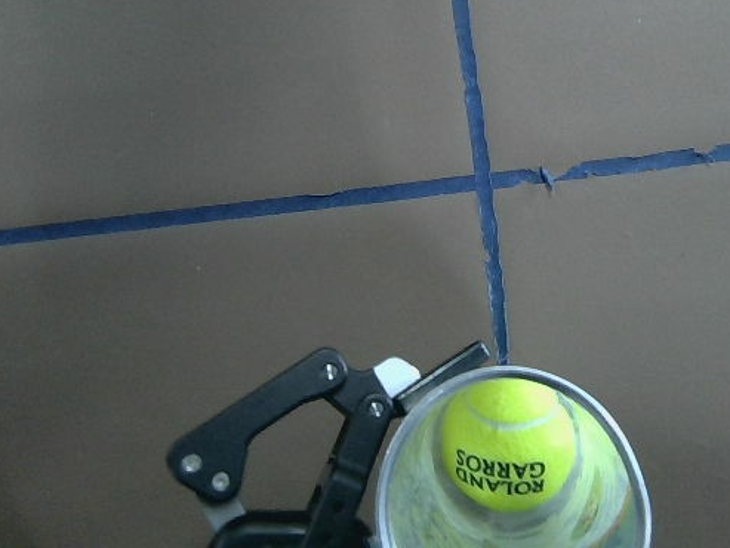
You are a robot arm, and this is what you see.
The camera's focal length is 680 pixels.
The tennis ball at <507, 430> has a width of 41 mm.
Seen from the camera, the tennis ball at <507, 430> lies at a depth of 196 mm.
